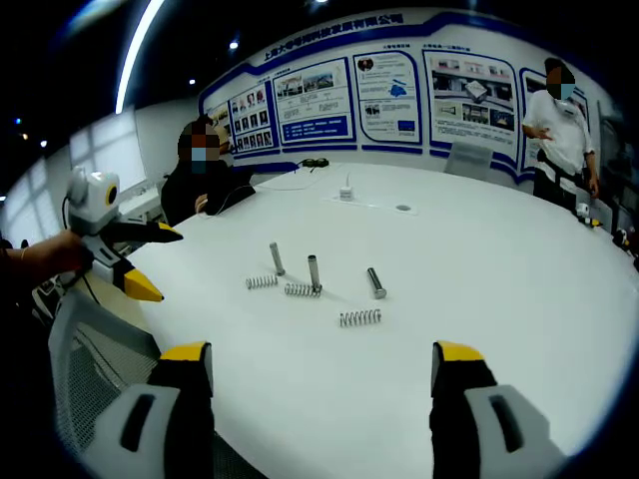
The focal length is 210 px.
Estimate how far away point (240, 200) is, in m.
0.767
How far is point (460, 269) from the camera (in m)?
0.304
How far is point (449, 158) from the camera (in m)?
1.452
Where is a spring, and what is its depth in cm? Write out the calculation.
Location: (369, 316)
Endpoints: (339, 321), (381, 315)
Span in the image = √((381 − 339)² + (321 − 315)²) = 42 px
True span ≈ 5.2 cm
Distance = focal length × true span ÷ span in the image = 210 × 5.2 ÷ 42 = 26.0 cm
